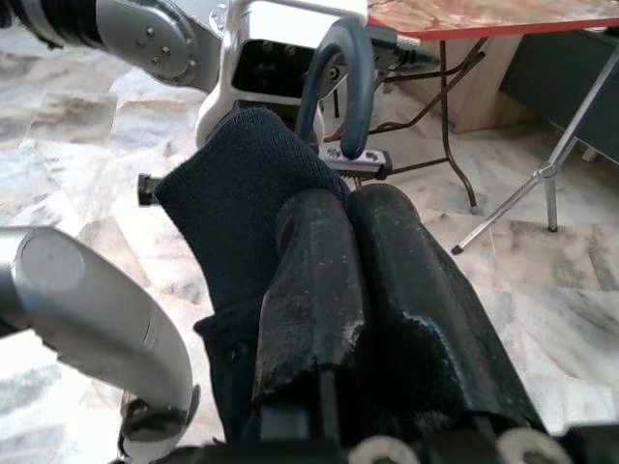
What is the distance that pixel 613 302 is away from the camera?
1102 mm

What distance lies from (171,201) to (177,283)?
38.19 inches

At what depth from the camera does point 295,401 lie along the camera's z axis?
65 millimetres

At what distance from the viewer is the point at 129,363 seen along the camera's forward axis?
380 mm

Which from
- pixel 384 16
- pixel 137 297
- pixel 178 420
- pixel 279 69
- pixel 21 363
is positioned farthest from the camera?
pixel 21 363

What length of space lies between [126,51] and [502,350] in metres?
0.27

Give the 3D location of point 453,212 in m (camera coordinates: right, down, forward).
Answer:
(0.494, -0.058, 1.330)

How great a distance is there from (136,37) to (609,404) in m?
1.16

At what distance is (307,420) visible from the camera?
2.47 inches

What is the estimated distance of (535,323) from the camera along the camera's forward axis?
103.0 cm

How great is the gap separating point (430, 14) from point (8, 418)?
118.1 centimetres

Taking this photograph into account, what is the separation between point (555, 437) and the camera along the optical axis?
6.2cm

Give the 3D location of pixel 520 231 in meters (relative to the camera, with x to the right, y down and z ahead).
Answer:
(0.703, 0.008, 1.282)

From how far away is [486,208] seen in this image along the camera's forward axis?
1.35 m

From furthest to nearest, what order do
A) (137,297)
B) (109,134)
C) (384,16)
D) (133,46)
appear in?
(109,134) > (384,16) > (137,297) > (133,46)

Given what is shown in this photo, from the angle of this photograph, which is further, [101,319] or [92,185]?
[92,185]

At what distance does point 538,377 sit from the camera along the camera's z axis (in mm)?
923

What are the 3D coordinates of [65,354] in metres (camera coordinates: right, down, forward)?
(-0.214, 0.110, 0.339)

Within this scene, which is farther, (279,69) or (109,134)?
(109,134)

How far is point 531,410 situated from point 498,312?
1103mm

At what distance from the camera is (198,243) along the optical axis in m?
0.12

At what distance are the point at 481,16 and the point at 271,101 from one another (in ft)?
2.68

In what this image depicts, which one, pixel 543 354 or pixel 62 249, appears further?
pixel 543 354
